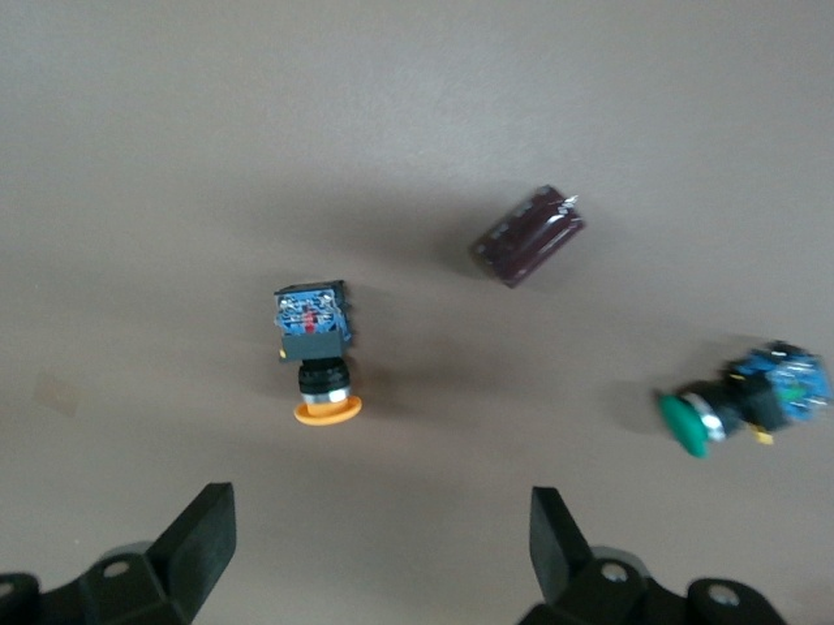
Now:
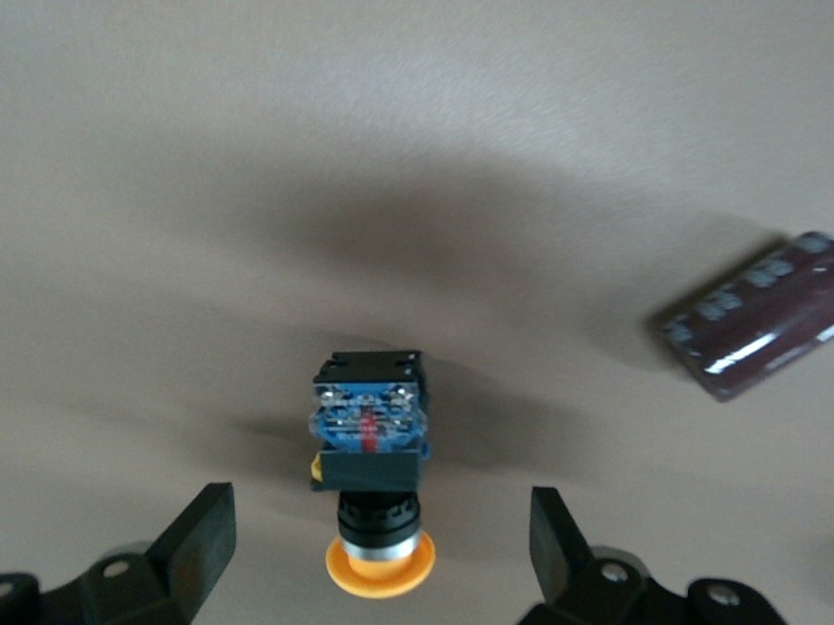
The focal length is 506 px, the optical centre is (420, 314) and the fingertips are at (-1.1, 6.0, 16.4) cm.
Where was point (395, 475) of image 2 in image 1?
[326, 347]
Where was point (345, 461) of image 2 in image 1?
[297, 341]
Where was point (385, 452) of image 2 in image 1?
[318, 333]
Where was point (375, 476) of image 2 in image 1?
[314, 348]
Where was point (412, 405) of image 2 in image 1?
[331, 303]
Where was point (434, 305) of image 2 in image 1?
[347, 251]
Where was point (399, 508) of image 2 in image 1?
[333, 370]
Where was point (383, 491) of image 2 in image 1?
[321, 358]
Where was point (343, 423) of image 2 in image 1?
[293, 318]
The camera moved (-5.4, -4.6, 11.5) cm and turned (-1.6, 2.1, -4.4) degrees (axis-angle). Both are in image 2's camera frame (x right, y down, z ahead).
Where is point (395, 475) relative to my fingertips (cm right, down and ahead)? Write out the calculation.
Match in image 1: (326, 347)
Lens distortion: small
Corrected for the turn = (326, 347) rotated by (1.6, -2.1, 4.4) degrees = (305, 325)
Parallax in y = 325 - 475 = -150 px
Pixels from centre = 325 - 314 = 11 px
Depth = (focal length * move down - pixels from centre * move ahead) / parallax = (506 * (-4.6) - 11 * 11.5) / (-150) = (-2327.6 - 126.5) / (-150) = -2454.1 / (-150) = 16.4 cm
Right of the camera = (x - centre x) * depth / focal length = (395 - 420) * 16.4 / 506 = -0.8 cm
Down from the camera = (y - centre y) * depth / focal length = (475 - 314) * 16.4 / 506 = 5.2 cm
From the fingertips = (right, down, depth) - fingertips = (-0.8, 5.2, 16.4) - (-1.1, 6.0, 16.4) = (0.3, -0.8, 0.0) cm
Between the fingers? yes
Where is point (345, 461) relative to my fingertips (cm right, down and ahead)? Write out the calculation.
Match in image 1: (297, 341)
Lens distortion: small
Corrected for the turn = (297, 341) rotated by (1.6, -2.1, 4.4) degrees = (276, 317)
Parallax in y = 317 - 461 = -144 px
Pixels from centre = 317 - 314 = 3 px
Depth = (focal length * move down - pixels from centre * move ahead) / parallax = (506 * (-4.6) - 3 * 11.5) / (-144) = (-2327.6 - 34.5) / (-144) = -2362.1 / (-144) = 16.4 cm
Right of the camera = (x - centre x) * depth / focal length = (345 - 420) * 16.4 / 506 = -2.4 cm
Down from the camera = (y - centre y) * depth / focal length = (461 - 314) * 16.4 / 506 = 4.8 cm
From the fingertips = (right, down, depth) - fingertips = (-2.4, 4.8, 16.4) - (-1.1, 6.0, 16.4) = (-1.3, -1.2, 0.0) cm
Between the fingers? maybe
